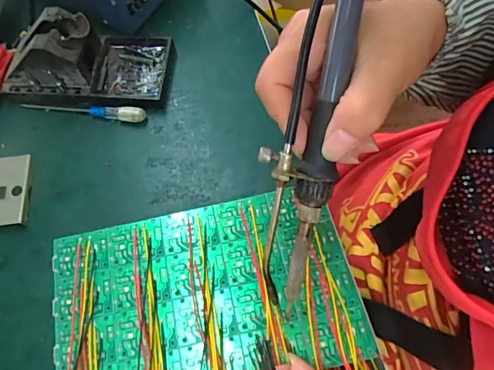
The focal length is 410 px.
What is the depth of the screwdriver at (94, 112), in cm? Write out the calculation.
Opposite edges: (20, 105), (146, 116)
True size parallel to the image plane ≈ 12.0 cm
Size in the image = √((146 - 20)² + (116 - 105)²) = 126 px
Depth = focal length · true size / size in the image = 410 · 12.0 / 126 = 39.0 cm
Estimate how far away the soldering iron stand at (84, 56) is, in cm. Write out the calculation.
Opposite edges: (14, 50), (166, 90)
True size parallel to the image plane ≈ 14.6 cm
Size in the image = √((166 - 14)² + (90 - 50)²) = 157 px
Depth = focal length · true size / size in the image = 410 · 14.6 / 157 = 38.1 cm
